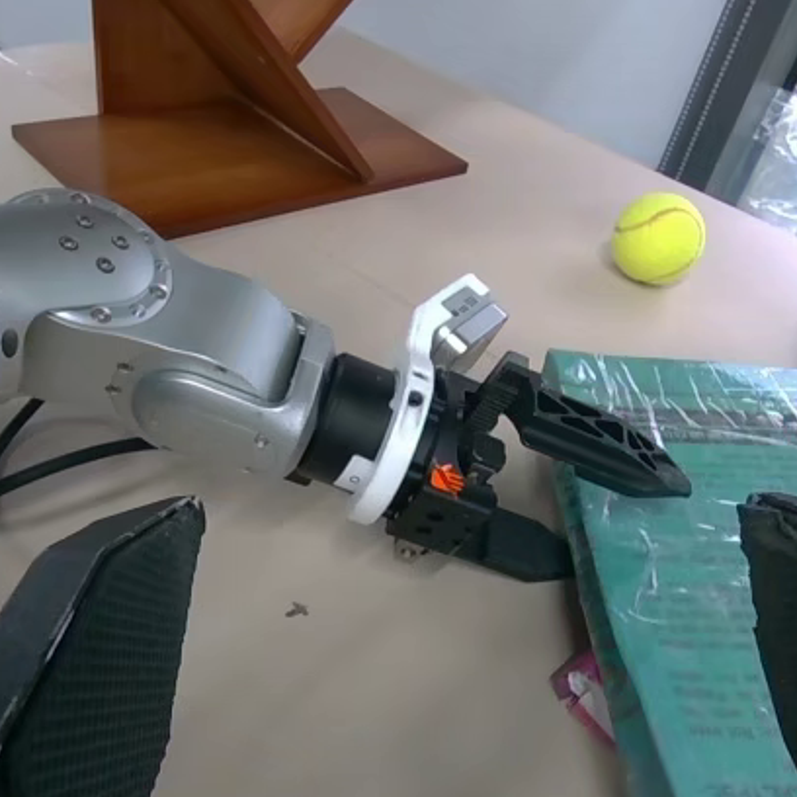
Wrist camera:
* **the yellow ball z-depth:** 19.7 inches
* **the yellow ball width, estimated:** 2.3 inches
